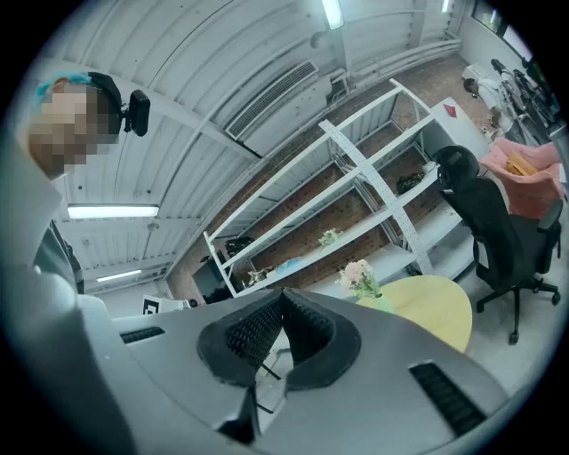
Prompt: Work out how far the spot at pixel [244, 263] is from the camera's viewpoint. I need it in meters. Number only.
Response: 2.27

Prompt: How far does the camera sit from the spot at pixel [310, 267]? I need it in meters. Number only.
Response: 1.84

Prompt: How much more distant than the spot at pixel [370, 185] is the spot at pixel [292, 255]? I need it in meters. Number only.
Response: 0.48

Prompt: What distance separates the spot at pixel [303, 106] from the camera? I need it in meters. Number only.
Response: 1.37

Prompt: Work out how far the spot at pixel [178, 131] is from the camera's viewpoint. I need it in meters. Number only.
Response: 1.13

